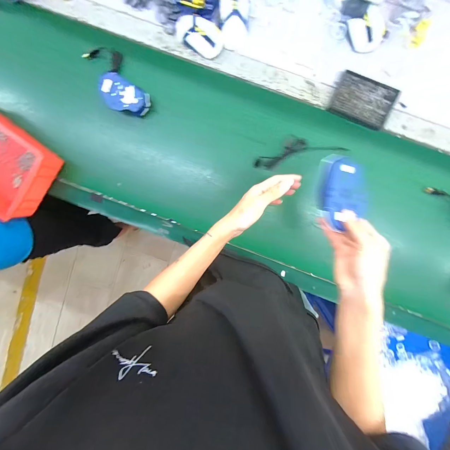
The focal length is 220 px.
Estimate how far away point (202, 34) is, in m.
0.52
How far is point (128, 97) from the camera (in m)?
0.54
